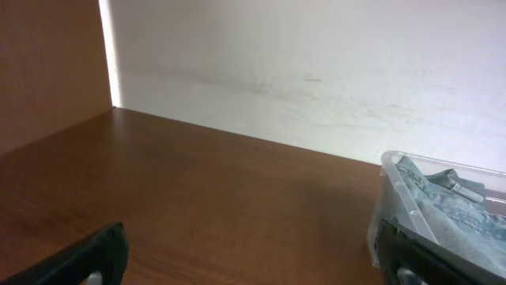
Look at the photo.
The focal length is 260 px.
Move the end effector until it points at the garment at pixel 459,237 — how far in each direction, sideways and vertical? No need to be exact.
Right 19cm and down 11cm
